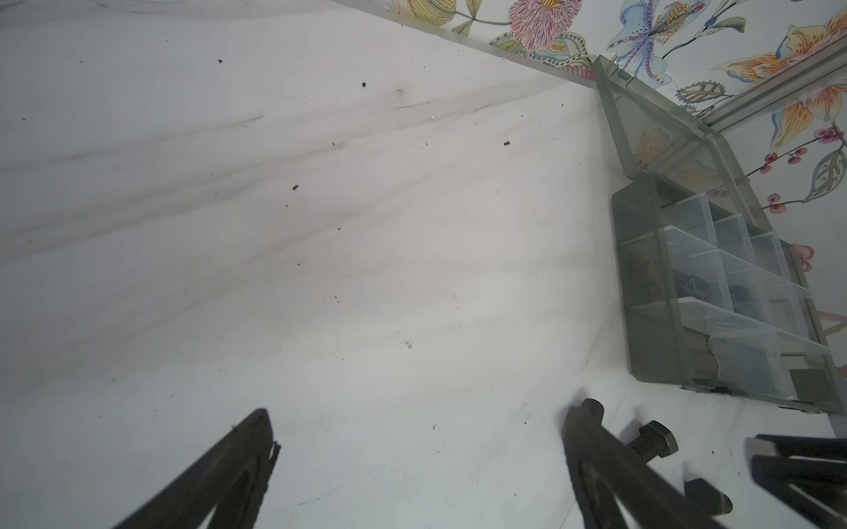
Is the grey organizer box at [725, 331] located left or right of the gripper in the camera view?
right
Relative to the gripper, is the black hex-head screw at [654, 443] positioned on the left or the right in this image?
right
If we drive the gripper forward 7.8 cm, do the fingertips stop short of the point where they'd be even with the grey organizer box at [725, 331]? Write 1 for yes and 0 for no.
1
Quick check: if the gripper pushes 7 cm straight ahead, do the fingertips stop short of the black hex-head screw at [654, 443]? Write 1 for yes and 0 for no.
1
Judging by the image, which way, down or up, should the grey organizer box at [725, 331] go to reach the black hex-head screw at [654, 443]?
down
